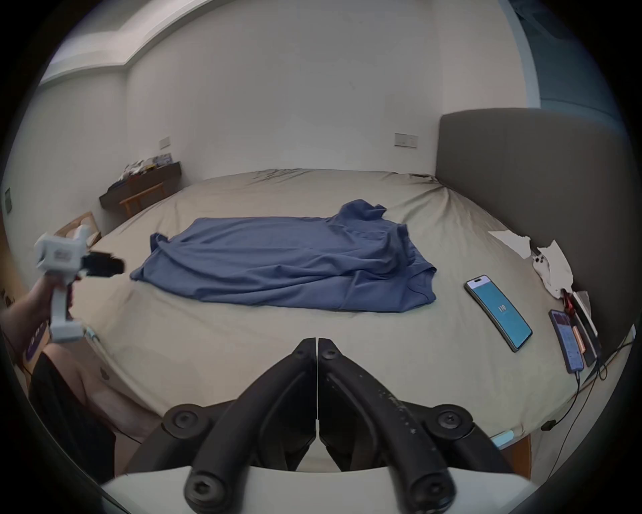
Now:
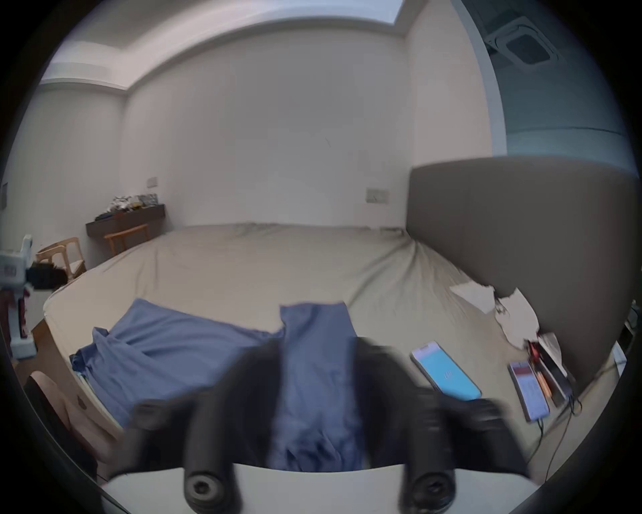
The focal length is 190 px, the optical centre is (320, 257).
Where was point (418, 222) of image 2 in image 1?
[450, 169]
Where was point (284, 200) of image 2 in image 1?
[308, 144]
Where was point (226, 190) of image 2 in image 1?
[246, 140]
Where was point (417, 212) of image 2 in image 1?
[448, 159]
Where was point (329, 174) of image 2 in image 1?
[354, 118]
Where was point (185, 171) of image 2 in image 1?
[201, 126]
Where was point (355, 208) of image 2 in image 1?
[384, 152]
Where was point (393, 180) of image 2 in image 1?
[422, 126]
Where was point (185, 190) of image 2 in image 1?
[202, 145]
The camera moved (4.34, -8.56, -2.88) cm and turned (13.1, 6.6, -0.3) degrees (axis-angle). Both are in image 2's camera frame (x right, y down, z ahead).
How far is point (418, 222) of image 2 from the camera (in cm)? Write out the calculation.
Same point in image 1: (450, 169)
Lens distortion: too large to triangulate
Depth ≈ 118.4 cm
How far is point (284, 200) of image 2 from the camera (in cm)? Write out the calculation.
Same point in image 1: (308, 144)
Lens distortion: too large to triangulate
Depth ≈ 138.3 cm
